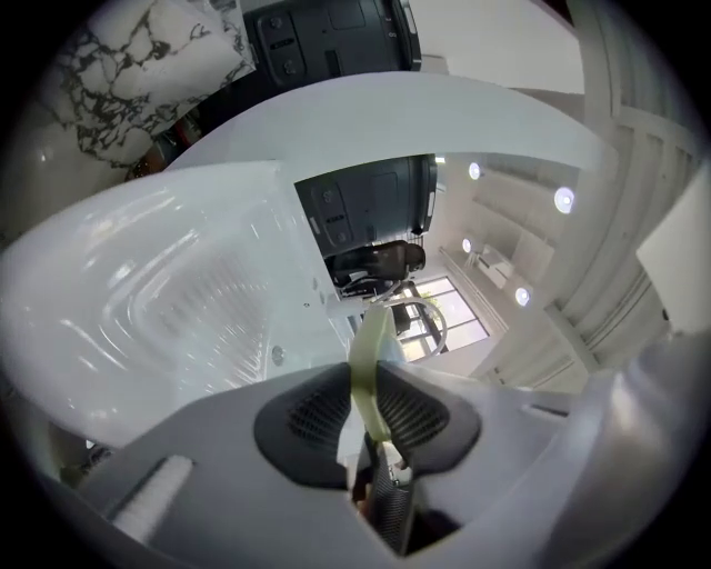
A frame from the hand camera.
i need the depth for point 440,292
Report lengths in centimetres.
Roughly 642.4 cm.
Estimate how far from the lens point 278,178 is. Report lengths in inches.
Roughly 12.0 in from the viewpoint.
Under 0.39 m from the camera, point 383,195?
No
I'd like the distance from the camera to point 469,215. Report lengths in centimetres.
Roughly 539.7 cm.
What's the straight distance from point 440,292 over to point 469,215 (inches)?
Looks like 128.2 in.
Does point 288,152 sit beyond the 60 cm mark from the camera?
No
